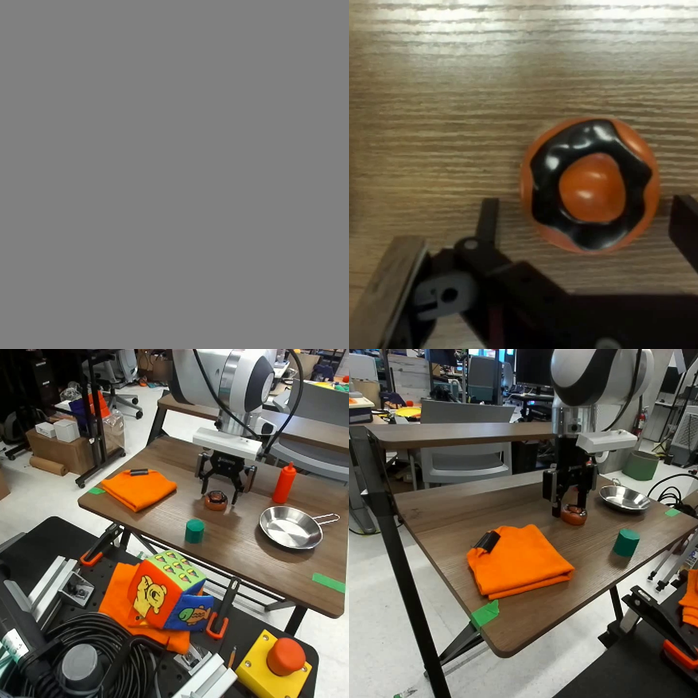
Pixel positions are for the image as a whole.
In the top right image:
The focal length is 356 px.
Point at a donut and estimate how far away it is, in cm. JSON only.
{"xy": [591, 186], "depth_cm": 14.8}
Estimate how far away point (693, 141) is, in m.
0.170
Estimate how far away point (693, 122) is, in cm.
16.8
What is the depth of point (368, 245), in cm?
18.7
